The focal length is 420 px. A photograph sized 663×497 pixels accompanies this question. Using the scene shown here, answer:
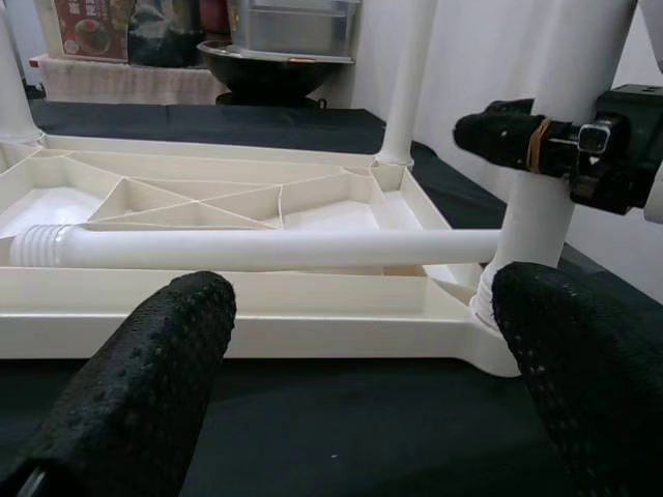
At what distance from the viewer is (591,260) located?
442 mm

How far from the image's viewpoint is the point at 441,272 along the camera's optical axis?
0.32m

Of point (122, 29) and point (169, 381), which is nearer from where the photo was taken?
point (169, 381)

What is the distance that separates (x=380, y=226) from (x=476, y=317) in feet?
0.57

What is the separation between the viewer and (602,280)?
409 millimetres

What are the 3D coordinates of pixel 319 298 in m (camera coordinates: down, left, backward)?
(0.033, 0.011, -0.267)

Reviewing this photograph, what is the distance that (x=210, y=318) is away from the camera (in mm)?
84

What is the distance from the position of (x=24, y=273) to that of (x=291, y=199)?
23.3 cm

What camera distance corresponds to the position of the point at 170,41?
106.3cm

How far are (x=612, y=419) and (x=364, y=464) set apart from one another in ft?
0.55

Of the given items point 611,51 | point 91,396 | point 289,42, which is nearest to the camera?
point 91,396

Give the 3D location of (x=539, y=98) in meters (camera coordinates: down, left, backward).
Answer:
(-0.073, -0.100, -0.208)

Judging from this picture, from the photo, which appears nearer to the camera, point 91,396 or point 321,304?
point 91,396

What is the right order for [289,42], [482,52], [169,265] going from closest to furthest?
1. [169,265]
2. [482,52]
3. [289,42]

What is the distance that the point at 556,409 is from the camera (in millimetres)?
74

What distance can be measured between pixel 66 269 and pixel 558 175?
0.27 m

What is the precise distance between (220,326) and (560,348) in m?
0.07

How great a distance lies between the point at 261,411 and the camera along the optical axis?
22.4cm

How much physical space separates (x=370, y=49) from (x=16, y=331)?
2.620 ft

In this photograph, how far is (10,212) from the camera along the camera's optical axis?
37.0cm

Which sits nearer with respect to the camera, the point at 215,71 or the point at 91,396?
the point at 91,396

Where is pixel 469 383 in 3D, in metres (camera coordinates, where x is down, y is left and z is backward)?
(0.084, -0.082, -0.260)

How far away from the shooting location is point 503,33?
54.5cm
